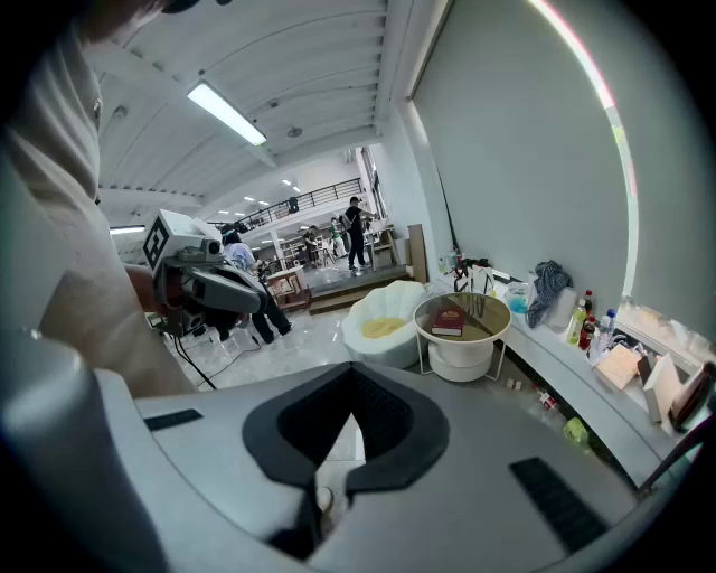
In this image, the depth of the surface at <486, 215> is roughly 116 cm.
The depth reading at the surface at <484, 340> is 69 cm.
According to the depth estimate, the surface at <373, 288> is 294 cm from the camera.
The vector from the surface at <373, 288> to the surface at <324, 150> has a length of 258 cm.
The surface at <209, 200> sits 269 cm from the camera.
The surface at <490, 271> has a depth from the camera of 114 cm.
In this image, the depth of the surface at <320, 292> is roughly 315 cm.
